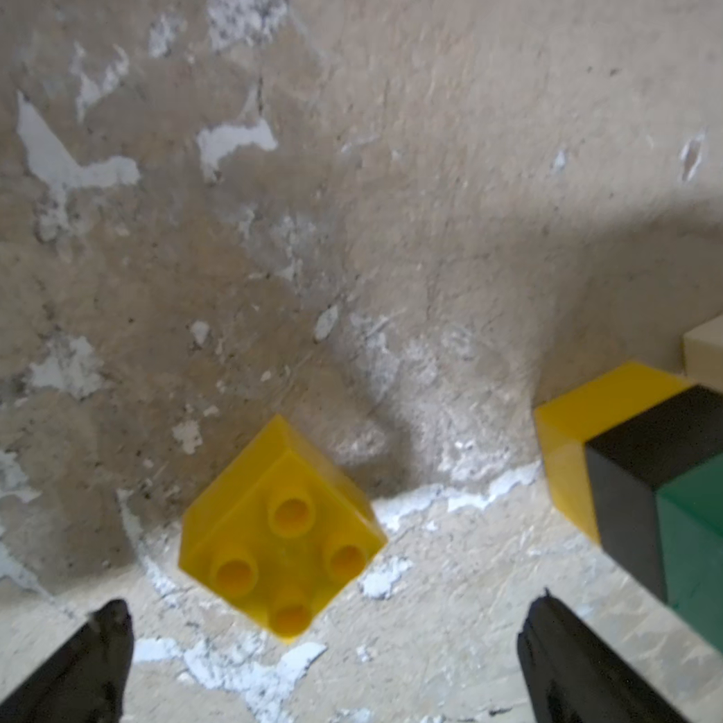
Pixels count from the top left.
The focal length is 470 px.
In the end effector's own frame, reaching the yellow brick located at (281, 531) takes a move of 1 cm to the left, 2 cm up and 0 cm forward.
